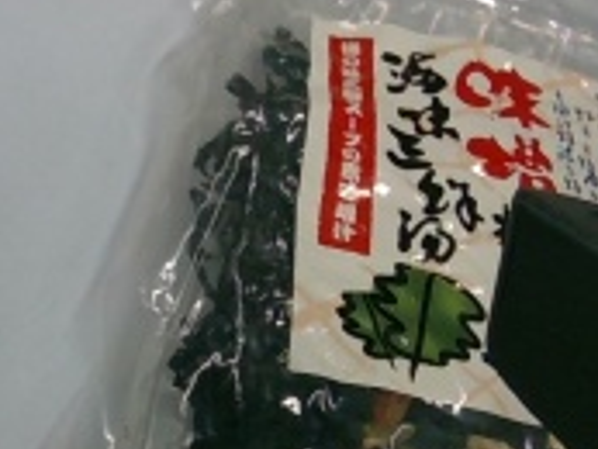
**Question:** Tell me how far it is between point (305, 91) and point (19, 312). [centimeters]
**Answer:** 9.7 cm

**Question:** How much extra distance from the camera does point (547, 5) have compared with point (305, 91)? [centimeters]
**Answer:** 7.6 cm

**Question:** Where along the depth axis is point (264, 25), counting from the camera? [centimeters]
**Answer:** 23.7 cm

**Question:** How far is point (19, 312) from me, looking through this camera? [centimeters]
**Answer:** 17.8 cm

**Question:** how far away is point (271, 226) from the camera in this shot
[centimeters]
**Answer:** 18.3 cm

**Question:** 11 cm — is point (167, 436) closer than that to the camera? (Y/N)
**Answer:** N

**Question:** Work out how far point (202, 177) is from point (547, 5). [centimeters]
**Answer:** 16.1 cm

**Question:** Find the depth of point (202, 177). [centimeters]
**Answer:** 19.1 cm

